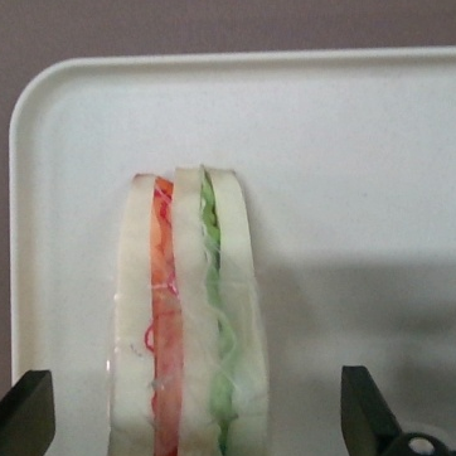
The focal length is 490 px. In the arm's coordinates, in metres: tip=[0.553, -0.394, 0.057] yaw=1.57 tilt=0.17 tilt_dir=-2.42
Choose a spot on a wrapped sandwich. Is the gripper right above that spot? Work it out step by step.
Wrapped sandwich: pixel (189, 328)
Where the gripper would land: (194, 352)
Offset right in the image: about 0.001 m
Offset up in the image: about 0.012 m
Image right, in the arm's axes = (cos(yaw), sin(yaw)) = (cos(1.57), sin(1.57)) = (0.001, 1.000)
Image up, in the arm's axes = (-sin(yaw), cos(yaw)) = (-1.000, 0.001)
Move = offset right * image right + offset up * image up = 0.001 * (0.001, 1.000) + 0.012 * (-1.000, 0.001) = (-0.012, 0.001) m
Target = tip + move = (0.553, -0.394) + (-0.012, 0.001) = (0.541, -0.393) m
Distance to move = sqrt((-0.012)^2 + 0.001^2) = 0.012 m
Lined up (within 0.02 m)? 0.012 < 0.02, so yes
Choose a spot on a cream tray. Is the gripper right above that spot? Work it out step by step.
Cream tray: pixel (428, 164)
Where the gripper would land: (194, 352)
Offset right in the image: about 0.092 m
Offset up in the image: about 0.064 m
Image right, in the arm's axes = (cos(yaw), sin(yaw)) = (cos(1.57), sin(1.57)) = (0.001, 1.000)
Image up, in the arm's axes = (-sin(yaw), cos(yaw)) = (-1.000, 0.001)
Move = offset right * image right + offset up * image up = 0.092 * (0.001, 1.000) + 0.064 * (-1.000, 0.001) = (-0.064, 0.092) m
Target = tip + move = (0.553, -0.394) + (-0.064, 0.092) = (0.489, -0.302) m
Distance to move = sqrt((-0.064)^2 + 0.092^2) = 0.112 m
Lined up (within 0.02 m)? 0.112 >= 0.02, so no
